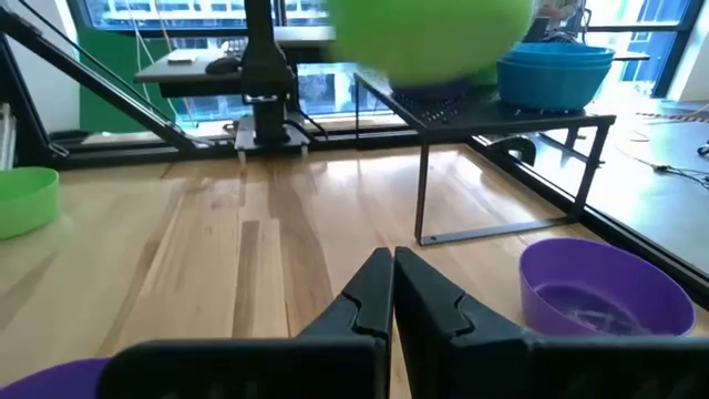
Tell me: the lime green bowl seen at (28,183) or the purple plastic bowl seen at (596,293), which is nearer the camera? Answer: the purple plastic bowl
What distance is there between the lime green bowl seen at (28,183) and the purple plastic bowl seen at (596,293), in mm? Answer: 675 millimetres
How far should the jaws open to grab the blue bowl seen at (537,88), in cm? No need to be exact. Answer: 4 centimetres
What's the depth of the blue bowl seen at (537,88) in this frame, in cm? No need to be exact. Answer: 37 centimetres
